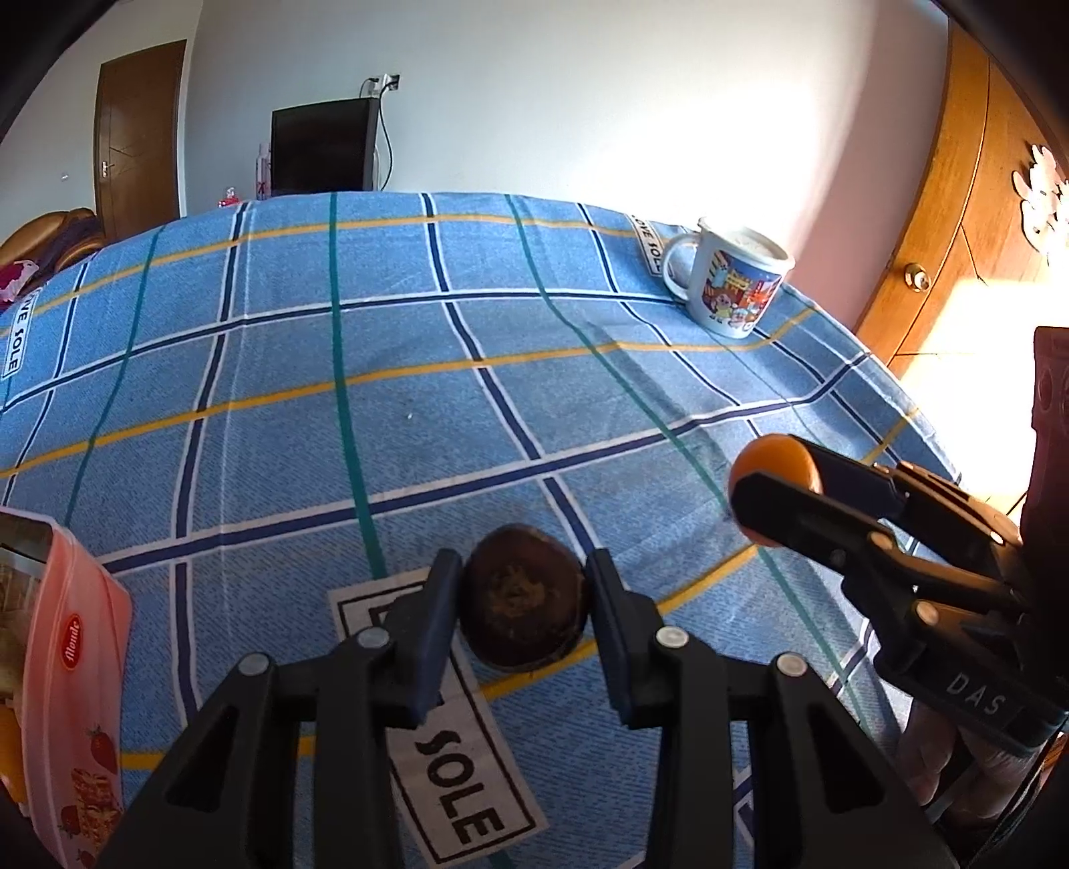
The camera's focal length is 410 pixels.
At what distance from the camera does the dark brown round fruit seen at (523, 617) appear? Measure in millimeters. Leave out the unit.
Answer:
99
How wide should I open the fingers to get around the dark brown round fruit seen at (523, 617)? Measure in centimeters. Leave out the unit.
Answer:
3.6
